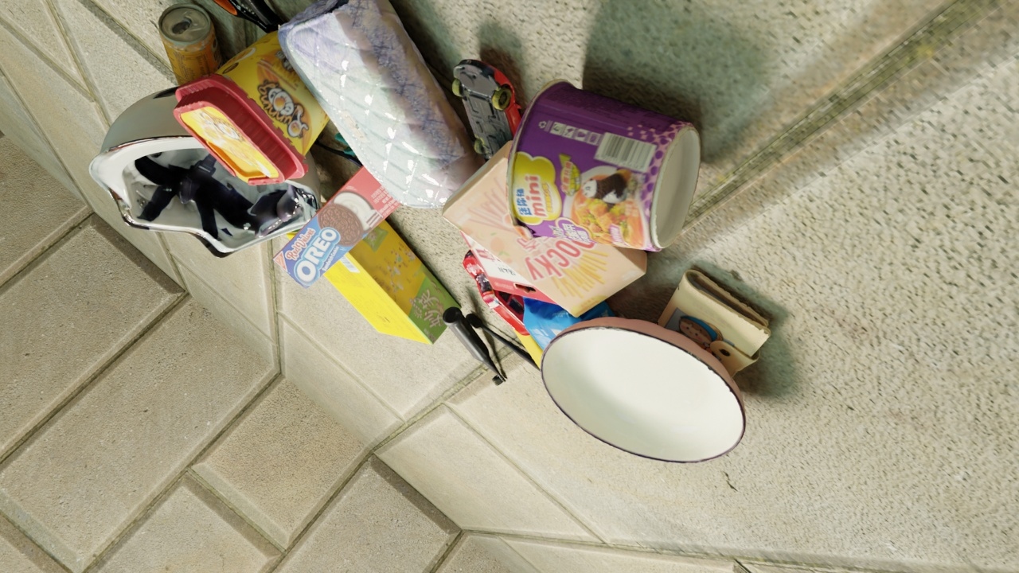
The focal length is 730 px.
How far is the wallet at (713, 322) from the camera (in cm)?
62.2
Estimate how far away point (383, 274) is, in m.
0.957
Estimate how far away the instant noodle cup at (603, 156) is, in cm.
48.7
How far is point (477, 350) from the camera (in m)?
0.997
